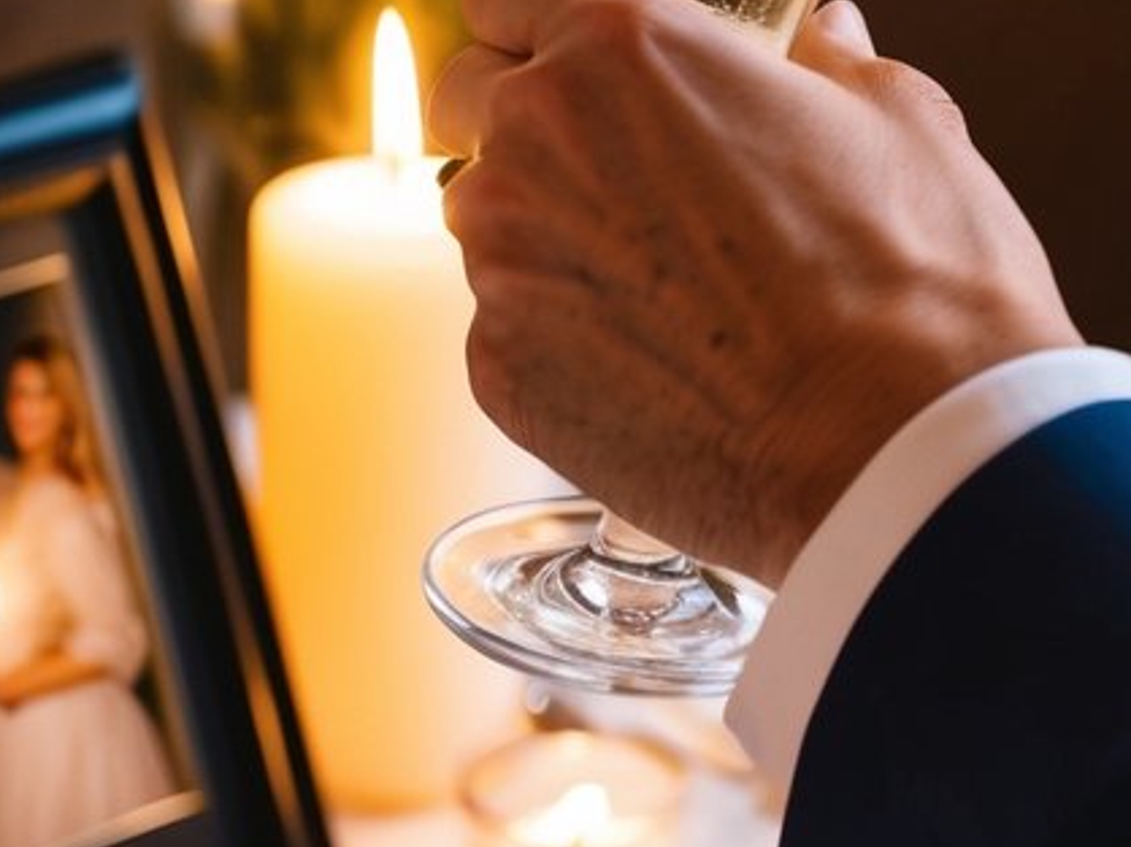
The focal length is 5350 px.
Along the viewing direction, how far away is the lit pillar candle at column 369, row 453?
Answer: 102.7cm
